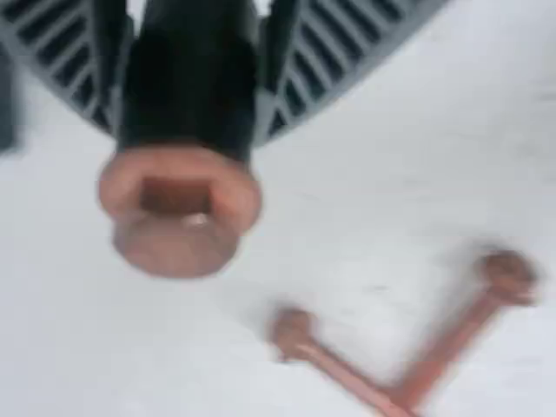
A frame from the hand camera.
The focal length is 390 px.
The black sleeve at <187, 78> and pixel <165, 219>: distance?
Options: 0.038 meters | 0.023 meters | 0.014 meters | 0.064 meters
0.038 meters
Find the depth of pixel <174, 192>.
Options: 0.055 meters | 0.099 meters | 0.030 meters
0.099 meters
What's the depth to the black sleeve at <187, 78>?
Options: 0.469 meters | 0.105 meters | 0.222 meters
0.105 meters
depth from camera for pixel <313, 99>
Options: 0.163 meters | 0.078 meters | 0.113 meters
0.113 meters
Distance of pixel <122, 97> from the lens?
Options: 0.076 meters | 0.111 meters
0.111 meters
